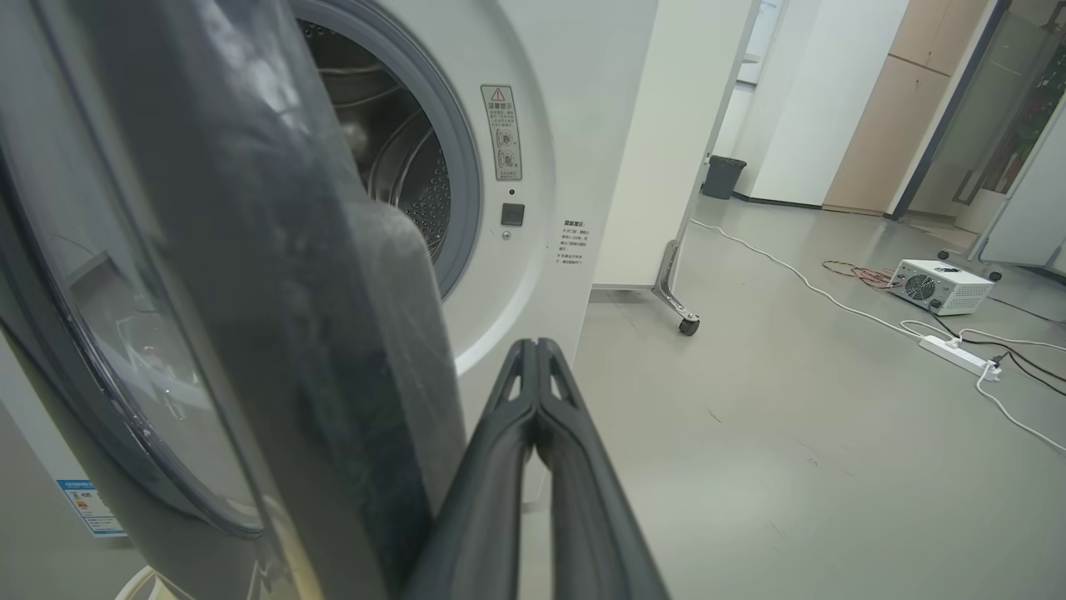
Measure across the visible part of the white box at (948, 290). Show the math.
Actual span: about 35.7 cm
Opposite edges: (897, 269), (980, 304)
Apparent span = sqrt((980 - 897)^2 + (304 - 269)^2) = 90 px
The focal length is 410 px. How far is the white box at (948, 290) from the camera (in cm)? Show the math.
Distance = focal length * actual span / apparent span = 410 * 35.7 / 90 = 162.6 cm
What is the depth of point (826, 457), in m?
0.836
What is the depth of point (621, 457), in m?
0.760
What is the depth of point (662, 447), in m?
0.801
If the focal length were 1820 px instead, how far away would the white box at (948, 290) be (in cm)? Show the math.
Distance = focal length * actual span / apparent span = 1820 * 35.7 / 90 = 721.9 cm
